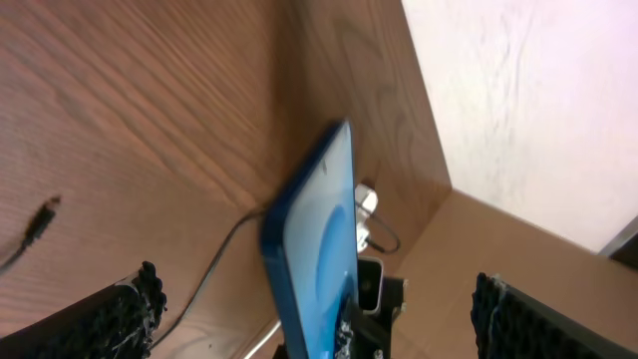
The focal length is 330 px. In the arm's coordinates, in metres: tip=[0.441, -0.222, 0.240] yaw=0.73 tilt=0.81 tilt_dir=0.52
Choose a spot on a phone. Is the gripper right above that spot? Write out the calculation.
Phone: pixel (309, 234)
Going straight down, the gripper lands at: (296, 276)
Error right in the image ≈ 0.011 m
Error up in the image ≈ 0.006 m
Image right, in the arm's axes = (cos(yaw), sin(yaw)) = (cos(0.73), sin(0.73)) = (0.745, 0.667)
Image up, in the arm's axes = (-sin(yaw), cos(yaw)) = (-0.667, 0.745)
Move = error right × image right + error up × image up = 0.011 × (0.745, 0.667) + 0.006 × (-0.667, 0.745) = (0.004, 0.012) m
Goal = tip + move = (0.441, -0.222) + (0.004, 0.012) = (0.445, -0.210) m
Distance to move = √(0.004² + 0.012²) = 0.013 m
Lined up (within 0.02 m)? 0.013 < 0.02, so yes
